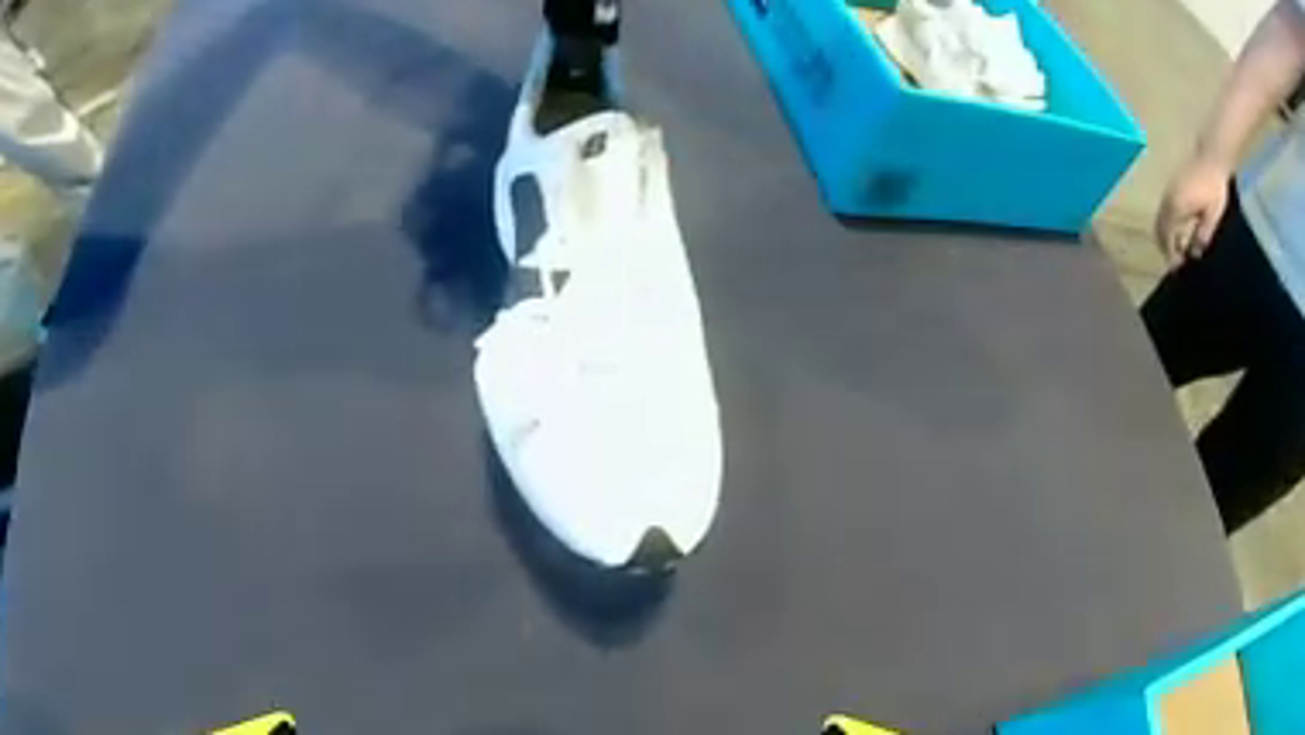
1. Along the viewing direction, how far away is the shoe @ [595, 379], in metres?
around 0.310 m
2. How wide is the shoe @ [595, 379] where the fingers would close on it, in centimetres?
around 10.2 cm
